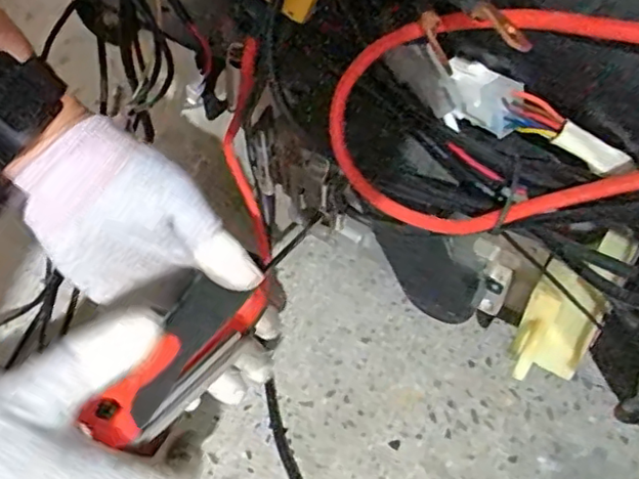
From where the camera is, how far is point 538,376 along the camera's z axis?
14.80 inches

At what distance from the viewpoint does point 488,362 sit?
382 millimetres

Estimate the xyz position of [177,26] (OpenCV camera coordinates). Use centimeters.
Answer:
(-7.1, -10.6, 31.8)

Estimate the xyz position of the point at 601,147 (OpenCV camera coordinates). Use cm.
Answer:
(9.6, -3.1, 21.7)

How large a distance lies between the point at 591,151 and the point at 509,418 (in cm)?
19.6

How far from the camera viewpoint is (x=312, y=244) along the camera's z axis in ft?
1.418

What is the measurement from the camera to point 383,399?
1.208 ft

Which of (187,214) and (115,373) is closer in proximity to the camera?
(115,373)

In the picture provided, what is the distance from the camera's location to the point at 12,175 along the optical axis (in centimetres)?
30.0

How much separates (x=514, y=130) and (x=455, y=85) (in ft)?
0.094

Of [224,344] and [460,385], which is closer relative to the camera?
[224,344]

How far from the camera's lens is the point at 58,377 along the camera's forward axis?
0.245 m

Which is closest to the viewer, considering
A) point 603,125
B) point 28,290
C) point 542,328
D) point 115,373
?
point 603,125

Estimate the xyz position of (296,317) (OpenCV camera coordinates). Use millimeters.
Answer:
(-14, 49, 400)

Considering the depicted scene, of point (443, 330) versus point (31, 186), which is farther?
point (443, 330)

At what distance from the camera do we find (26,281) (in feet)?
1.356

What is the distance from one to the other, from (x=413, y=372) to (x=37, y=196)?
0.744 ft

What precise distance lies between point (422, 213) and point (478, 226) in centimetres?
2.4

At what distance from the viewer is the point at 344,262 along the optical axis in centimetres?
42.8

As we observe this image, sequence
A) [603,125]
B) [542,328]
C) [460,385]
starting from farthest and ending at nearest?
[460,385], [542,328], [603,125]

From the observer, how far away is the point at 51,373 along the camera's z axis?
0.245 meters

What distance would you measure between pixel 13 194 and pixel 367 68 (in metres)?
0.173

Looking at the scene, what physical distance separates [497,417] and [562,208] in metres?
0.183
